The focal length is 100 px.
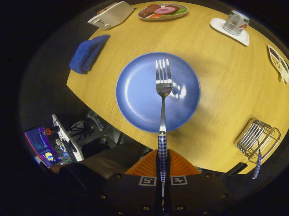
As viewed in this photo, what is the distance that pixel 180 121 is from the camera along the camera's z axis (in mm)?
199

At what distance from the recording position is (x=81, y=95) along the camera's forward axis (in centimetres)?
37.5

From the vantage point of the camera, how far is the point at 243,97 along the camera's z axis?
14.3 cm

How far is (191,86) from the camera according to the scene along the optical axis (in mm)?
186

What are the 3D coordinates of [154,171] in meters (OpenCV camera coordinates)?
(0.006, 0.073, 0.080)

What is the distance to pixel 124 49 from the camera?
259 millimetres

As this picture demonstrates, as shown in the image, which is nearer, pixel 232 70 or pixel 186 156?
pixel 232 70

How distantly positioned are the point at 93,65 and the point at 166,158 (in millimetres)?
415

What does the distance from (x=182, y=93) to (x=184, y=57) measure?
0.107 metres

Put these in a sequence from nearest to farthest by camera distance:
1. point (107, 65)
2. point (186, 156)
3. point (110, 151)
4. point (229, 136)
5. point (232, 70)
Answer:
1. point (232, 70)
2. point (229, 136)
3. point (186, 156)
4. point (107, 65)
5. point (110, 151)

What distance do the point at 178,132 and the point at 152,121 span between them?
0.240 feet

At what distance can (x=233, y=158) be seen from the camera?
16.3cm

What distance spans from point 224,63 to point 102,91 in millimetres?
370

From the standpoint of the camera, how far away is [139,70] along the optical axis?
232 mm

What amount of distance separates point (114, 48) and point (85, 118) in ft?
4.323

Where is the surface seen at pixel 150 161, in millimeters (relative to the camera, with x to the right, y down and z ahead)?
(4, 72, 100)

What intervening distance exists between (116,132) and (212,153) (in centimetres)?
119.8

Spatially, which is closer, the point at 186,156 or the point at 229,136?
the point at 229,136

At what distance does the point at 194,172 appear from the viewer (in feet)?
0.213

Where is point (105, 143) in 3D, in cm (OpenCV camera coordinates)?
(-54.7, 51.7, 116.2)

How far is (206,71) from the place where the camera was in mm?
178

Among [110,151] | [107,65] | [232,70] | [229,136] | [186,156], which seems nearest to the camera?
[232,70]
